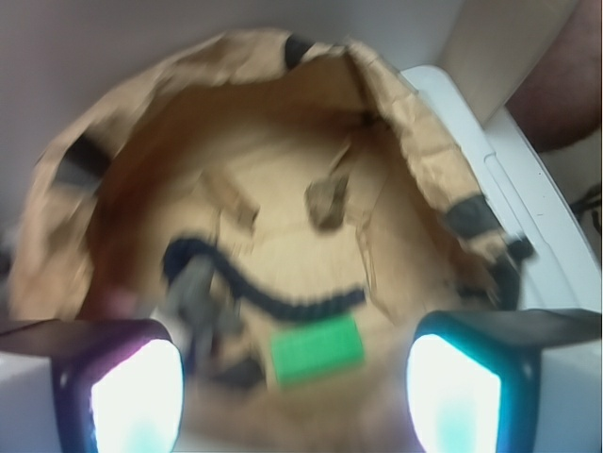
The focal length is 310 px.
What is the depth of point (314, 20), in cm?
20.8
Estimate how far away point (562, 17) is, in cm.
14.7
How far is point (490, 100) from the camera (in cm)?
23.5
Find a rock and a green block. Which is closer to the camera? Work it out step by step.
Rock: pixel (326, 201), depth: about 22.8 cm
Green block: pixel (317, 348), depth: about 20.6 cm
Compare the depths: 20.6 < 22.8
Answer: green block
